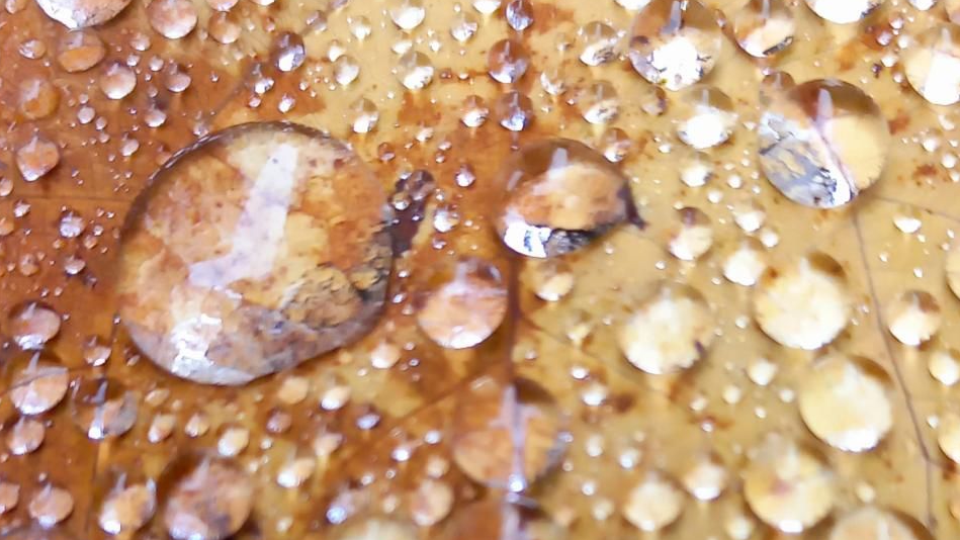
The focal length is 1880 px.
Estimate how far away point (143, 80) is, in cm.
7.0
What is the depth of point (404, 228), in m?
0.067
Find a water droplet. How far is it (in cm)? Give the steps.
Position in the image: (255, 253)
Edges: (127, 328), (376, 180)
Apparent span = √((376 - 127)² + (328 - 180)²) = 290 px
True span ≈ 1.0 cm
Depth = focal length · true span / apparent span = 1880 · 1.0 / 290 = 6.5 cm
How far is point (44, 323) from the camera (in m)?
0.067
